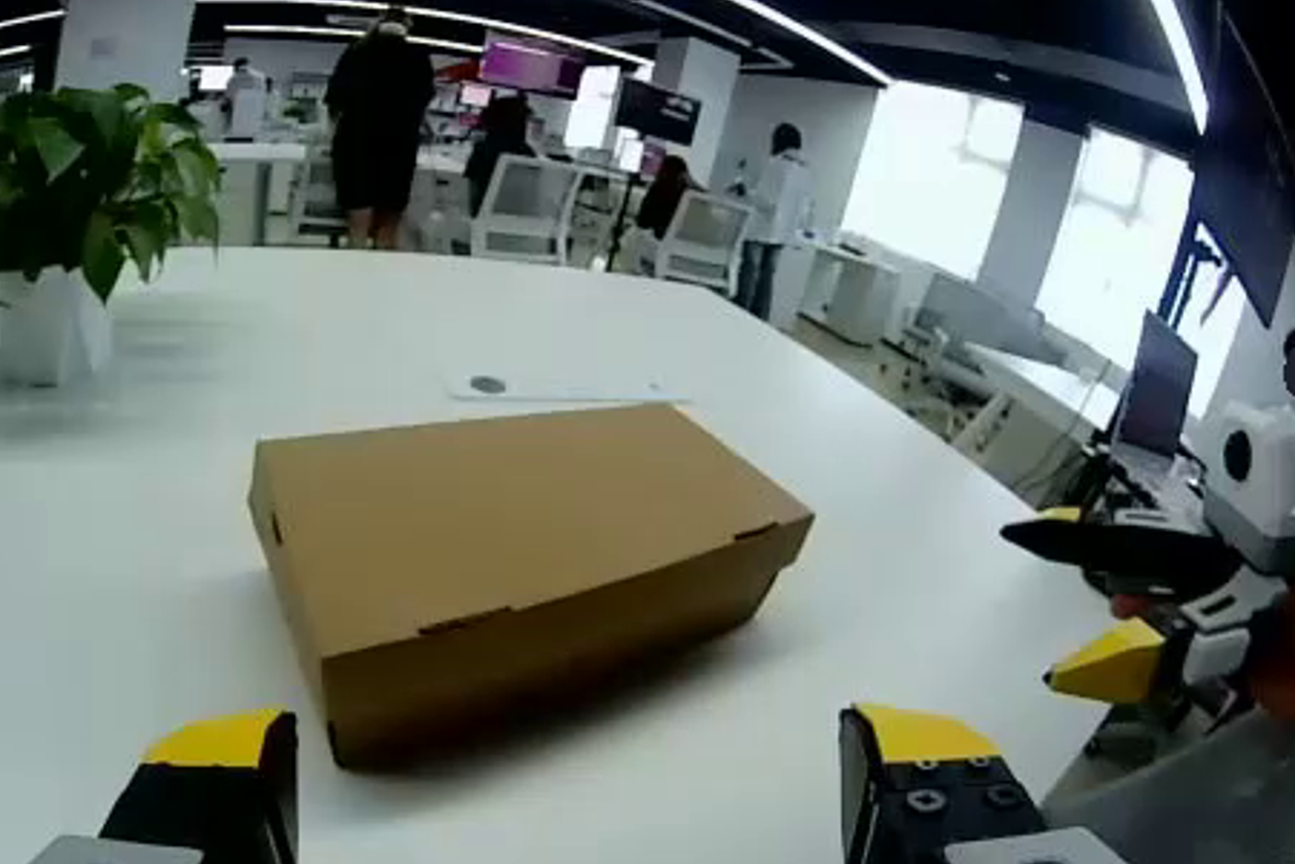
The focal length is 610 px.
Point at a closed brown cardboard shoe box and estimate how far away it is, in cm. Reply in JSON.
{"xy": [518, 558], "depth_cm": 27.0}
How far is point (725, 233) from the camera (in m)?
3.283
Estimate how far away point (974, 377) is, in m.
3.264
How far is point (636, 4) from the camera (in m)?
4.952
